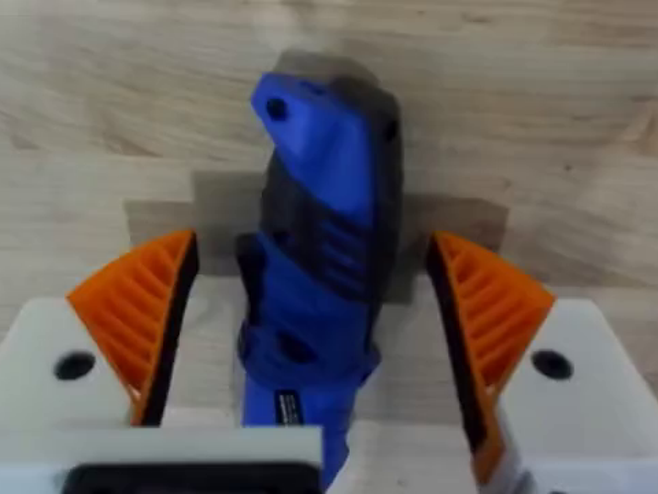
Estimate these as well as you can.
Question: Estimate depth: the spot at pixel (x=580, y=52). Report lengths in cm.
Answer: 17.2 cm

Question: Work out how far the spot at pixel (x=546, y=261) is from the camera's viewpoint. Report lengths in cm.
Answer: 21.0 cm

Question: Locate the table and estimate the distance from the camera (cm). If it isn't there, say none.
Answer: (x=19, y=83), 17.7 cm

